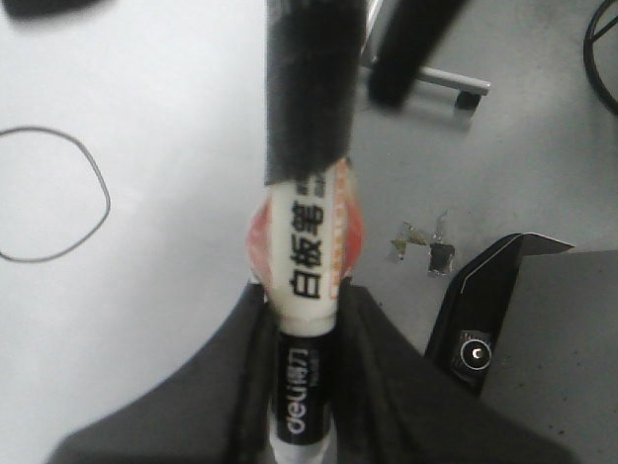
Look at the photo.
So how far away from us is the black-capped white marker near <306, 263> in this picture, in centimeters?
I'd estimate 10.6 cm.
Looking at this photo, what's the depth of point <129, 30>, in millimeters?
Close to 309 mm.
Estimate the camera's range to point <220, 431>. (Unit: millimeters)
It's 62 mm away.
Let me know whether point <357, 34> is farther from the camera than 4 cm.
yes
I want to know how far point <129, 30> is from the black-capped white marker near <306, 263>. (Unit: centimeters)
The distance is about 27.0 cm.
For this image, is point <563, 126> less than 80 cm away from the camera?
no
